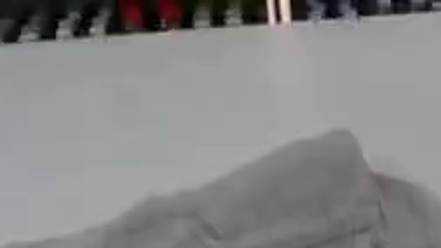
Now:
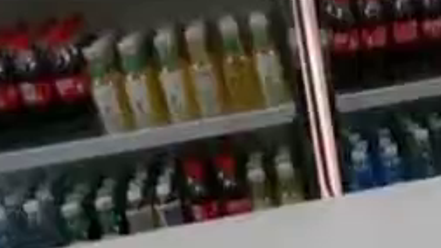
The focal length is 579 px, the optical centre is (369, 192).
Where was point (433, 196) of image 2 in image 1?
[385, 31]
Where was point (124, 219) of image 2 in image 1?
hidden
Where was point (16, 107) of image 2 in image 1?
out of view
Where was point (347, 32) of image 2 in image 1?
out of view
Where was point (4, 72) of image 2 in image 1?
out of view
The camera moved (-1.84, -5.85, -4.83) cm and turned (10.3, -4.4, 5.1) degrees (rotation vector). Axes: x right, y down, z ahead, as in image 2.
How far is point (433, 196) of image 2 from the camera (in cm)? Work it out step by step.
Match in image 1: (385, 31)
Lens distortion: small
With the camera's turn undone = (385, 31) rotated by (-10.3, 4.4, -5.1) degrees = (419, 136)
Disparity in y = 136 - 196 = -60 px
Pixels from centre = 136 - 192 = -56 px
Depth = (focal length × move down - pixels from centre × move ahead) / disparity = (579 × (-5.85) - (-56) × (-4.83)) / (-60) = (-3387.15 - 270.48) / (-60) = -3657.63 / (-60) = 61.0 cm
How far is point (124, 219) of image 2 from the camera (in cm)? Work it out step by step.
Match in image 1: hidden, so can't triangulate
Estimated depth ≈ 137.8 cm
